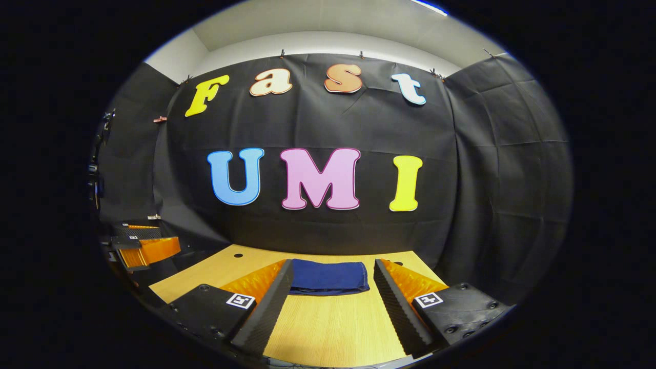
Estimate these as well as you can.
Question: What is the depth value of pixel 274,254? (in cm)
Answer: 81.8

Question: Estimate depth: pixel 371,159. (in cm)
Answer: 74.1

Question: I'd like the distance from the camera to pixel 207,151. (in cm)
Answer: 68.9

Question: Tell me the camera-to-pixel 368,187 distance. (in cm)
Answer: 74.8

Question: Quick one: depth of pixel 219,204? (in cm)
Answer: 73.6

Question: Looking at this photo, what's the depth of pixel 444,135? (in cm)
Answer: 75.7

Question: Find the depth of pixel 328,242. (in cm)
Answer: 80.6

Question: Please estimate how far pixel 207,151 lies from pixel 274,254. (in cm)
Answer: 74.6

